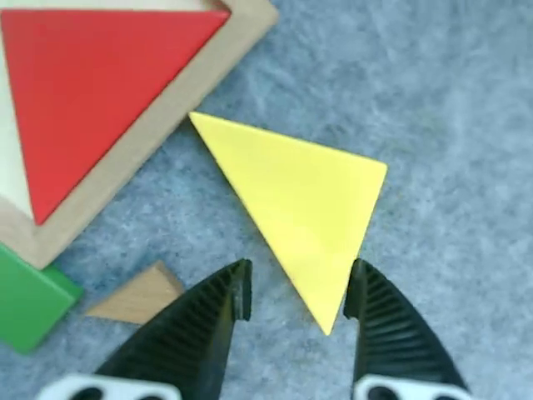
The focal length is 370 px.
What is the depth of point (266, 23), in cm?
11.5
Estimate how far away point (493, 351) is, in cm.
15.8
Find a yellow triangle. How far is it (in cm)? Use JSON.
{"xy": [300, 196], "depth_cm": 13.1}
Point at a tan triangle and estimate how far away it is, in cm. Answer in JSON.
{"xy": [137, 297], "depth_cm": 14.0}
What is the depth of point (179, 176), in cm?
13.7
